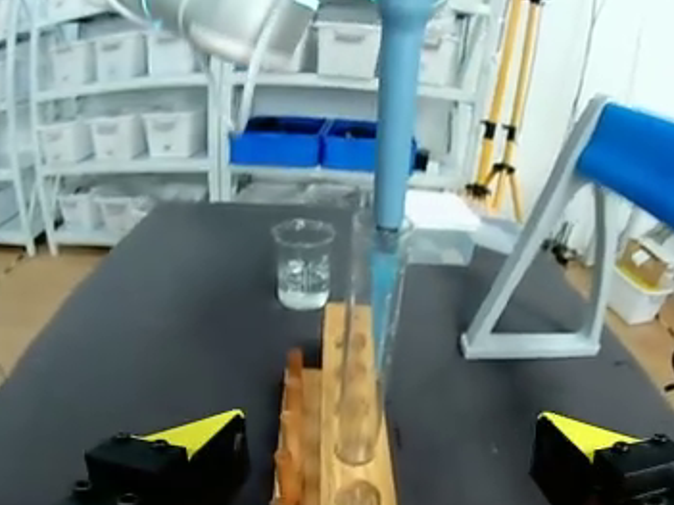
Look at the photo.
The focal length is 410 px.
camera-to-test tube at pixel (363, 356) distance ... 154 mm
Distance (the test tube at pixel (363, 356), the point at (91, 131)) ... 2327 mm
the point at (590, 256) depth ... 2310 mm
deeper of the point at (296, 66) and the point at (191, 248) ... The point at (296, 66)
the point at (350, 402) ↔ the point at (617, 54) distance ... 2892 mm
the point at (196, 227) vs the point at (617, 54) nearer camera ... The point at (196, 227)
